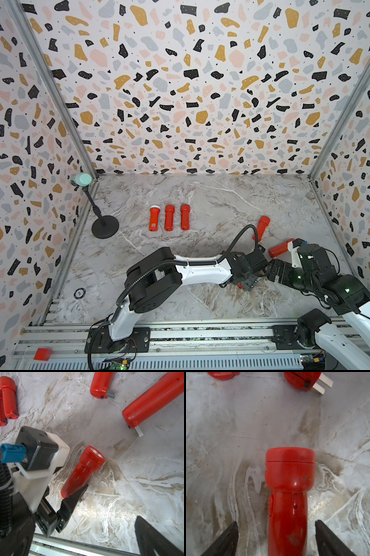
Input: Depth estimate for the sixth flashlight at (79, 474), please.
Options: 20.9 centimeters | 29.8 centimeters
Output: 20.9 centimeters
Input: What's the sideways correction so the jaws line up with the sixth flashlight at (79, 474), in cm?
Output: 1.2 centimeters to the left
